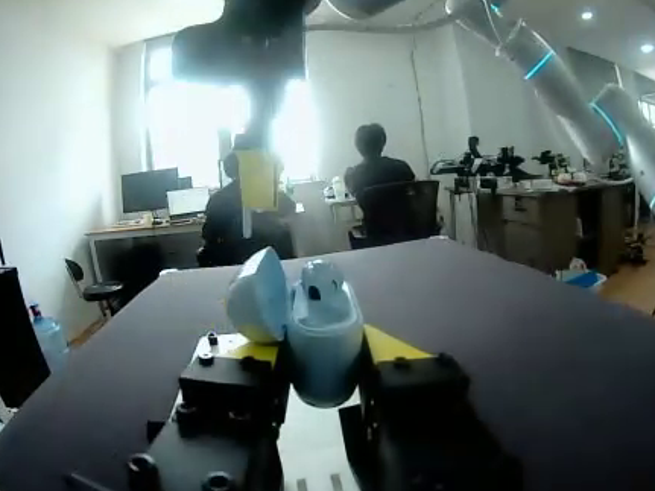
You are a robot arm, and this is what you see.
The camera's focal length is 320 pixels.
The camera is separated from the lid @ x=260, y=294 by 0.1 metres.
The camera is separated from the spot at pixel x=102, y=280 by 2.0 metres.
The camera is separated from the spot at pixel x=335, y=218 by 2.3 metres.
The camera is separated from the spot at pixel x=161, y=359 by 0.3 metres.
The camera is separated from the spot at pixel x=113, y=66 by 2.2 metres.
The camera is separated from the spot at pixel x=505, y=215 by 1.8 metres.
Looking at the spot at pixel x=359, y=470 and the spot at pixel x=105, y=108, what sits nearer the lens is the spot at pixel x=359, y=470.
